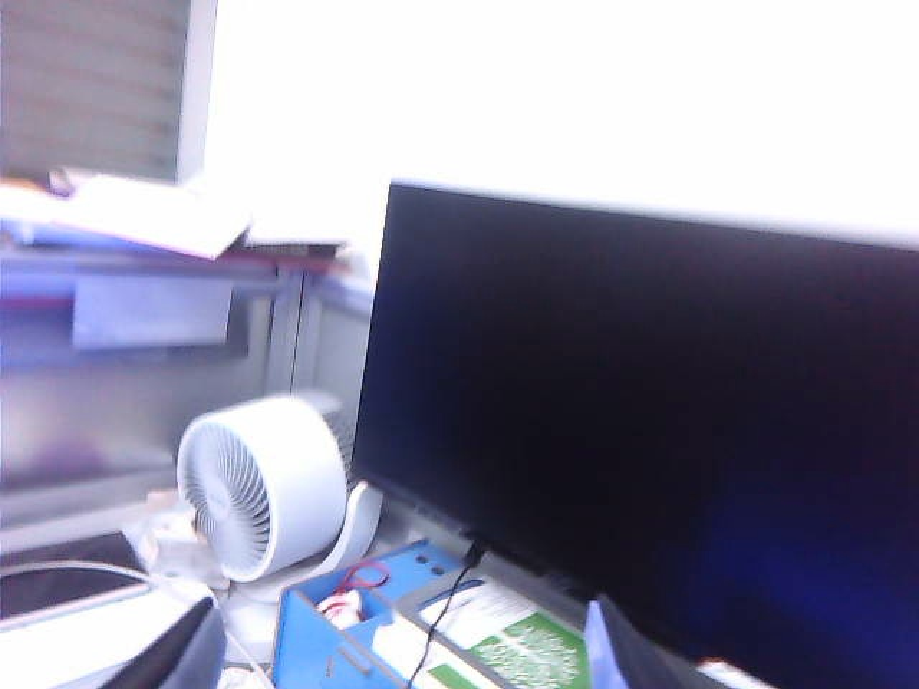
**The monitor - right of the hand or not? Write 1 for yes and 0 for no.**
1

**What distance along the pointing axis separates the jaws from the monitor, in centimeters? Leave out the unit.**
33.6

